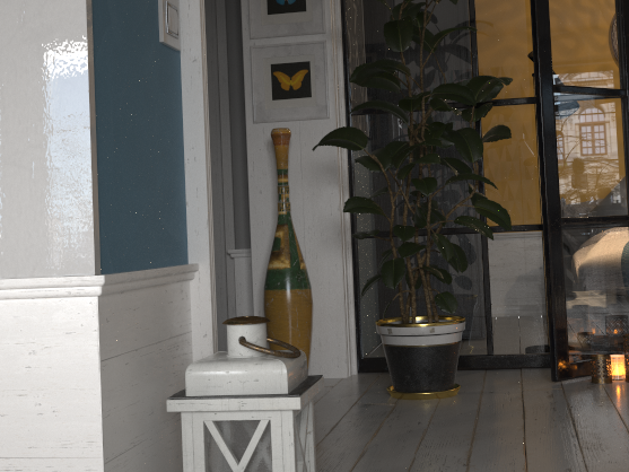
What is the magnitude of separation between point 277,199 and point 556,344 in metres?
1.41

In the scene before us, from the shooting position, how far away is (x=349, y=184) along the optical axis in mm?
4675

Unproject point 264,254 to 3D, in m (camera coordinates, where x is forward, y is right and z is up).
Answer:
(4.61, -0.23, -0.08)

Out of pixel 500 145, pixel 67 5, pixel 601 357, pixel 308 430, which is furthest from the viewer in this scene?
pixel 500 145

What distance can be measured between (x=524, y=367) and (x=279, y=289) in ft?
3.87

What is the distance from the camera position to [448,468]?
9.06ft

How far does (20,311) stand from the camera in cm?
199

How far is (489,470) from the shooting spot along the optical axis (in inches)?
107

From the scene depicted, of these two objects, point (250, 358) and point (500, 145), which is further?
point (500, 145)

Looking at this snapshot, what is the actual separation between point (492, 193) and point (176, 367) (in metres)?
2.50

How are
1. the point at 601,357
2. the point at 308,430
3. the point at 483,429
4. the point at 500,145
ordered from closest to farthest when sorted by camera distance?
the point at 308,430
the point at 483,429
the point at 601,357
the point at 500,145

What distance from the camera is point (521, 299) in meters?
4.54

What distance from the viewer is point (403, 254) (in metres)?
3.87

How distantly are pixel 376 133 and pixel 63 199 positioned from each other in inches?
112

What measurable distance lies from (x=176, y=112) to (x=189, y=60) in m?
0.14

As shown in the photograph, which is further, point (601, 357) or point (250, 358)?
point (601, 357)

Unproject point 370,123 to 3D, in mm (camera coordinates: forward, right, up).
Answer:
(4662, 265, 528)

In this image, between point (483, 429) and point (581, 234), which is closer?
point (483, 429)

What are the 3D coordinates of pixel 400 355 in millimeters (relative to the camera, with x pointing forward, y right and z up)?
(3879, 332, -458)

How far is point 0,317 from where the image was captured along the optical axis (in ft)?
6.57

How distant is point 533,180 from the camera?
4.52m

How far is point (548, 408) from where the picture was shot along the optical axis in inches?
140

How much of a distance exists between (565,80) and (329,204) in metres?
1.18
